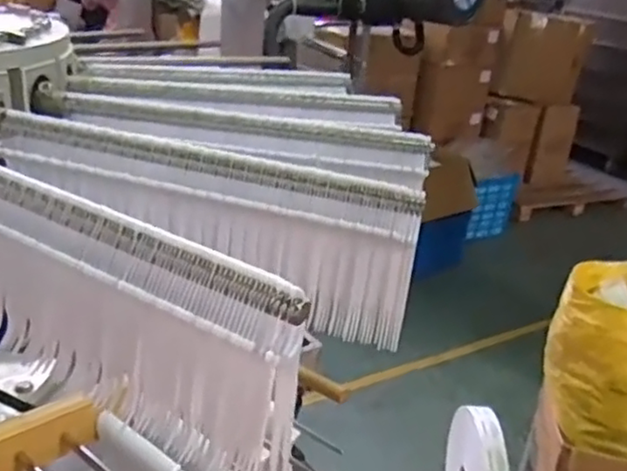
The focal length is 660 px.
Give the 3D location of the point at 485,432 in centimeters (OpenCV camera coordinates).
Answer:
(41.9, 48.0, 158.3)

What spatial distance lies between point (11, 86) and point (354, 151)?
18.9cm

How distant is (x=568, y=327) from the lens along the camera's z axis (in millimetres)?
1348

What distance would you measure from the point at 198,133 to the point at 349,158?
0.290 ft

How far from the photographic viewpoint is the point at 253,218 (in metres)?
0.31

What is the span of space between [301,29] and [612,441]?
997 mm

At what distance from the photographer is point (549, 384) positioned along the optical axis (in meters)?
1.45

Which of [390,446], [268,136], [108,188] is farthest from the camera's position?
[390,446]

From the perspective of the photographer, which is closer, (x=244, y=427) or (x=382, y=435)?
(x=244, y=427)

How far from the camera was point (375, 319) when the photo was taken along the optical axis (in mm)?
300

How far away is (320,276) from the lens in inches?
11.93

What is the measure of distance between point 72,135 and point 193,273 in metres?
0.16

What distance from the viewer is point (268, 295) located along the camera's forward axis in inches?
7.41

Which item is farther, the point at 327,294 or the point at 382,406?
the point at 382,406

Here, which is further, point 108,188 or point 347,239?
point 108,188

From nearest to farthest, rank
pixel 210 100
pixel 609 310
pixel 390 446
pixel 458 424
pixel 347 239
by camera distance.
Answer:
pixel 347 239
pixel 210 100
pixel 609 310
pixel 458 424
pixel 390 446

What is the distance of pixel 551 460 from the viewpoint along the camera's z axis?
1.39 metres

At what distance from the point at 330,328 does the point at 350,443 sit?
72.74 inches

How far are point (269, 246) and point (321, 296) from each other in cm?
3.4

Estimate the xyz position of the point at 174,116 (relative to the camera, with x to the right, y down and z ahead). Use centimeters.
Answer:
(-8.1, -6.8, 38.3)

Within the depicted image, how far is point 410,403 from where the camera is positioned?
223.8 centimetres

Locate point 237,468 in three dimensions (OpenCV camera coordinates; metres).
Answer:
(-0.024, 0.074, 0.206)

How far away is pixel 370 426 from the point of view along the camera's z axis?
211.3cm
